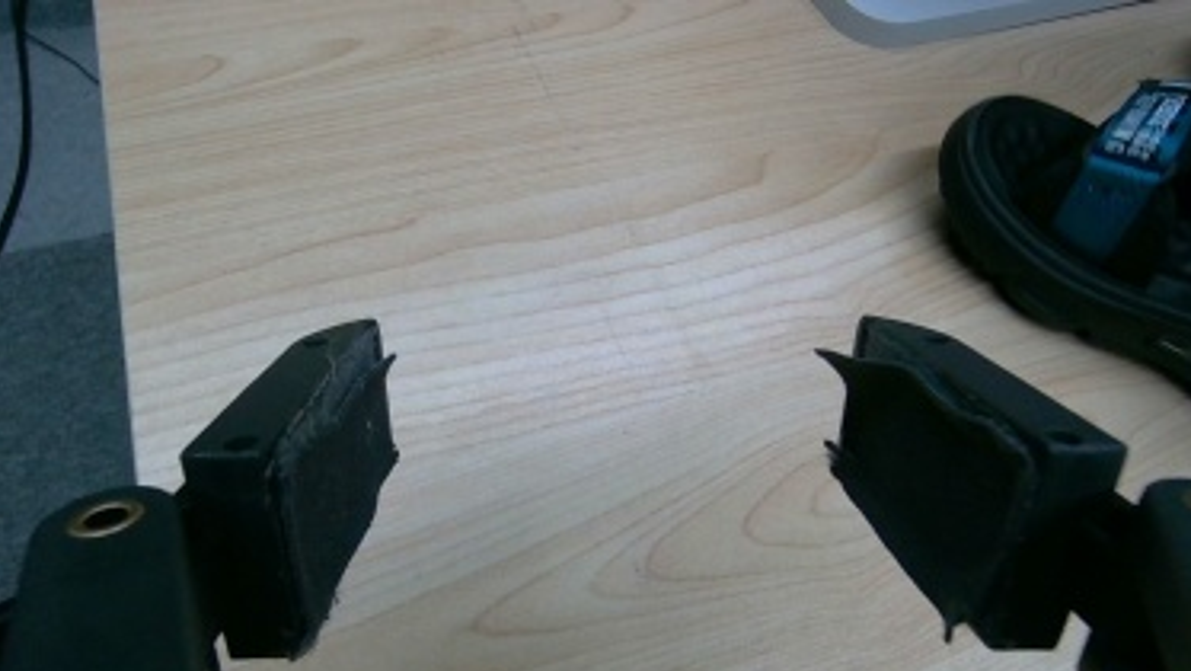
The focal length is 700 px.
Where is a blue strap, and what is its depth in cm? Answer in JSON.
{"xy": [1147, 145], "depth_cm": 19.8}
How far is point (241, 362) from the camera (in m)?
0.20
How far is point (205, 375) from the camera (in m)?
0.19
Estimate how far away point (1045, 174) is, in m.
0.23
